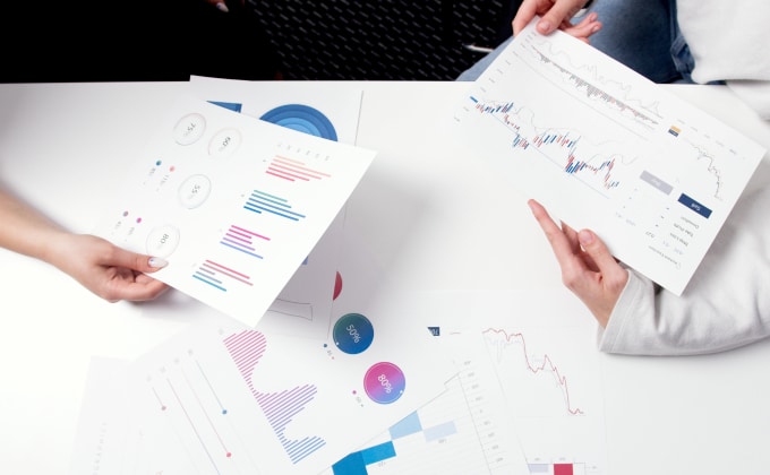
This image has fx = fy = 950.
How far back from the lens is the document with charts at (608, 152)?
97 centimeters

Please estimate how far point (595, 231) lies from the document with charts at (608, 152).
8 centimeters

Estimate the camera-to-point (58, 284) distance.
104 centimeters

